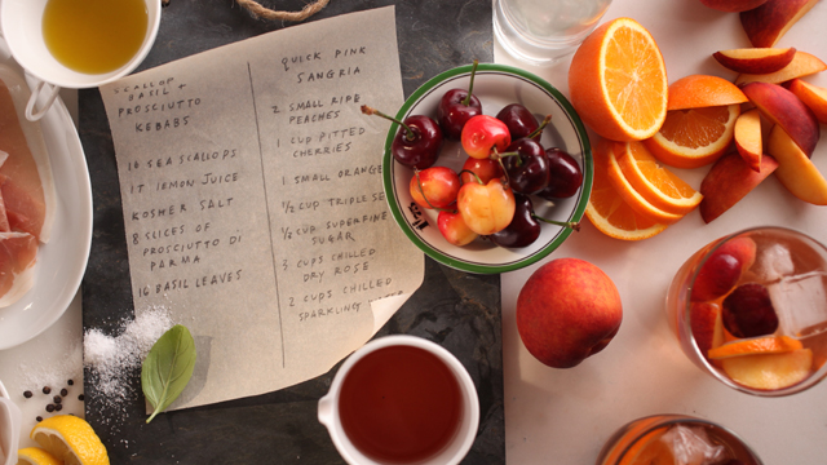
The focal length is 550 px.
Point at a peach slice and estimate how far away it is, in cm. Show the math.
Pixel: (755, 346)
Edges: (708, 351), (800, 342)
Size in the image = √((800 - 708)² + (351 - 342)²) = 92 px
Real size ≈ 5.9 cm
Depth = focal length × real size / size in the image = 550 × 5.9 / 92 = 35.3 cm
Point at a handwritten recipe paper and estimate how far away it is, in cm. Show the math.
Pixel: (264, 200)
Edges: (252, 394), (275, 34)
Size in the image = √((275 - 252)² + (394 - 34)²) = 361 px
Real size ≈ 26.3 cm
Depth = focal length × real size / size in the image = 550 × 26.3 / 361 = 40.1 cm
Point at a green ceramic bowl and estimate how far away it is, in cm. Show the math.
Pixel: (452, 155)
Edges: (445, 264), (533, 75)
Size in the image = √((533 - 445)² + (264 - 75)²) = 208 px
Real size ≈ 14.0 cm
Depth = focal length × real size / size in the image = 550 × 14.0 / 208 = 37.0 cm
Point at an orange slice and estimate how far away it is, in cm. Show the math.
Pixel: (619, 82)
Edges: (610, 21), (628, 140)
Size in the image = √((628 - 610)² + (140 - 21)²) = 120 px
Real size ≈ 7.9 cm
Depth = focal length × real size / size in the image = 550 × 7.9 / 120 = 36.2 cm
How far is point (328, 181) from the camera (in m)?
0.400
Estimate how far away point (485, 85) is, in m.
0.377
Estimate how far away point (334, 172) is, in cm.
40.0
